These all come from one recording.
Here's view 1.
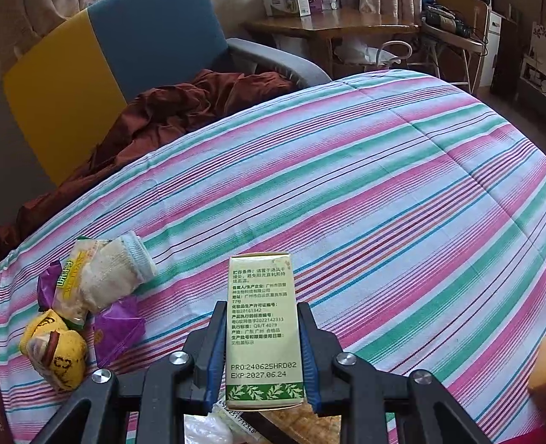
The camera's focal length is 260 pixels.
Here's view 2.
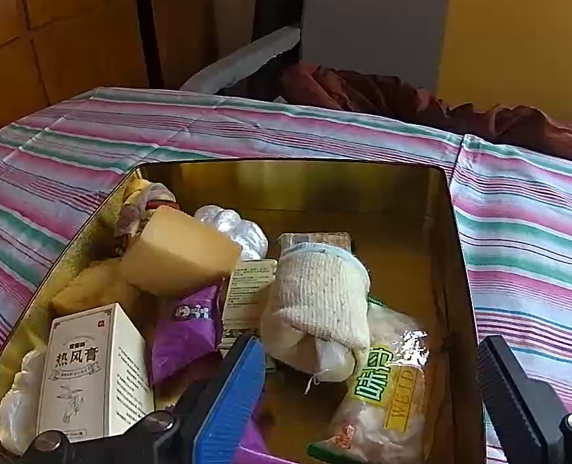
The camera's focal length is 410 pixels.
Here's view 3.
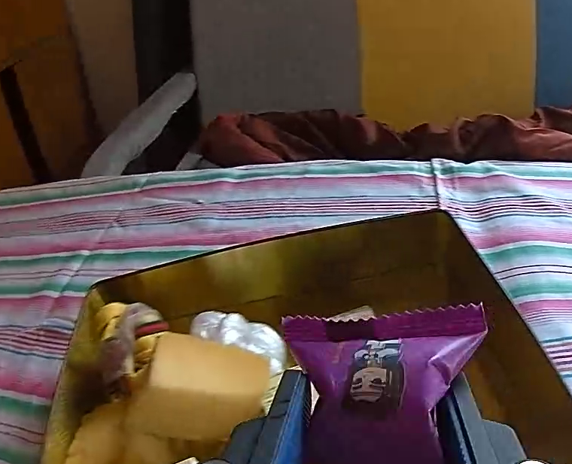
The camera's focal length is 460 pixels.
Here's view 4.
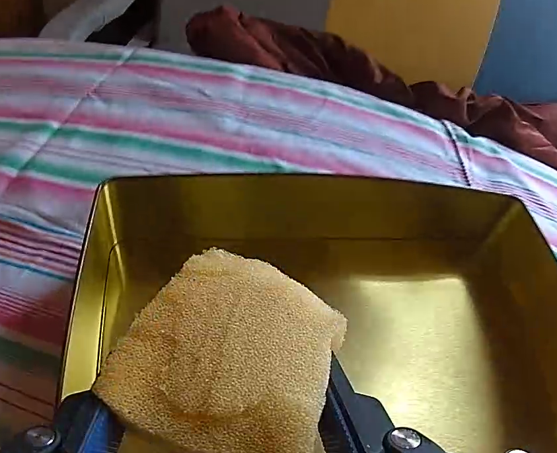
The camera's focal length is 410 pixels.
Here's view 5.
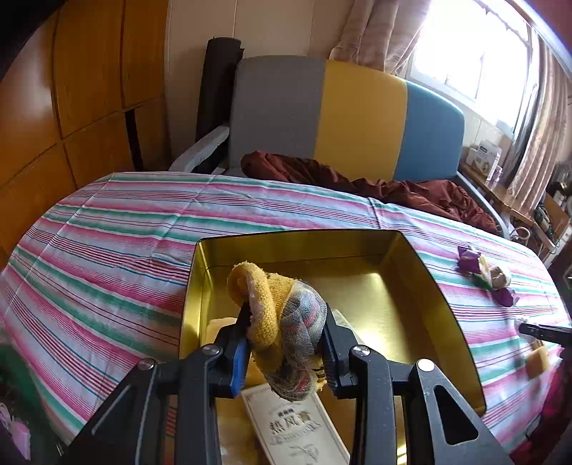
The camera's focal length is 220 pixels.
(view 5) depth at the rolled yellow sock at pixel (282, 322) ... 89 mm
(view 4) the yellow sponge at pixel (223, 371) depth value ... 92 mm
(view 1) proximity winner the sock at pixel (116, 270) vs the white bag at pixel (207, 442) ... the white bag
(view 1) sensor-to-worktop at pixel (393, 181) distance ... 238 mm
